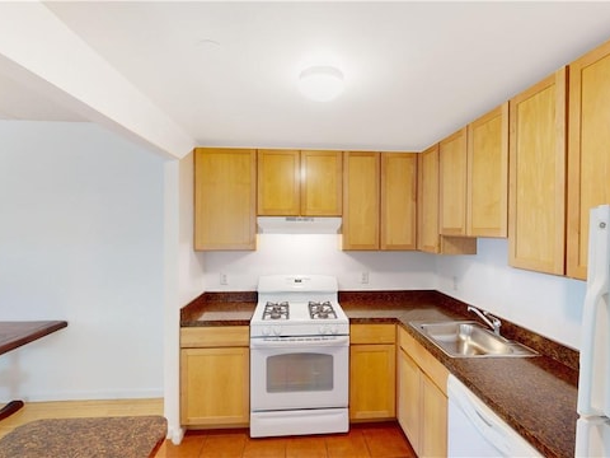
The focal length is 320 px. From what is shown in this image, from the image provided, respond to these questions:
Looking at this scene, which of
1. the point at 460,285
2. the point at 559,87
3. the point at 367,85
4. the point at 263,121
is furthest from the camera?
the point at 460,285

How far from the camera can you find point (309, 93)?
1.49 metres

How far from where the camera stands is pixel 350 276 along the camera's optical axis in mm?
3181

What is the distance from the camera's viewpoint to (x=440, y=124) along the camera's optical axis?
7.19ft

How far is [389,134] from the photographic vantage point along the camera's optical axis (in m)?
2.46

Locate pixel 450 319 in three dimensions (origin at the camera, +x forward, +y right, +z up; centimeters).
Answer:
(246, 111, -69)

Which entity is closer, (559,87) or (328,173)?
(559,87)

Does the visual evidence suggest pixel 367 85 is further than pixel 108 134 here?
No

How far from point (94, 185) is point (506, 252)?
342 centimetres

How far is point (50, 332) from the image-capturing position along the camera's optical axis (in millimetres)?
2764

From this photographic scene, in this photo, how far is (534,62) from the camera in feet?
4.46

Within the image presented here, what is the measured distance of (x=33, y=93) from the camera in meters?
2.21

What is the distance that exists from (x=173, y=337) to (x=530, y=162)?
2516 mm

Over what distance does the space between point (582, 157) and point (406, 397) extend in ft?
6.20

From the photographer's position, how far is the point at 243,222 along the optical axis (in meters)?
2.82

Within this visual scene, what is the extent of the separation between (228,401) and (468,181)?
2328 millimetres

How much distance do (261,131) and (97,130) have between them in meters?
1.65

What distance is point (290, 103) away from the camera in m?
1.87

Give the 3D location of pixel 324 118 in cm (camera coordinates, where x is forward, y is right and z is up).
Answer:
(213, 13, 73)

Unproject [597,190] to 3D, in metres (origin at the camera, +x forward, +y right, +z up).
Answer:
(1.15, 1.06, 0.14)

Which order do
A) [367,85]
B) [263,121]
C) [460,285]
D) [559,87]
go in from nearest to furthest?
[559,87]
[367,85]
[263,121]
[460,285]

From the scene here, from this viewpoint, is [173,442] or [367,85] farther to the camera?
[173,442]

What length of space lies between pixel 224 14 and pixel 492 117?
58.7 inches
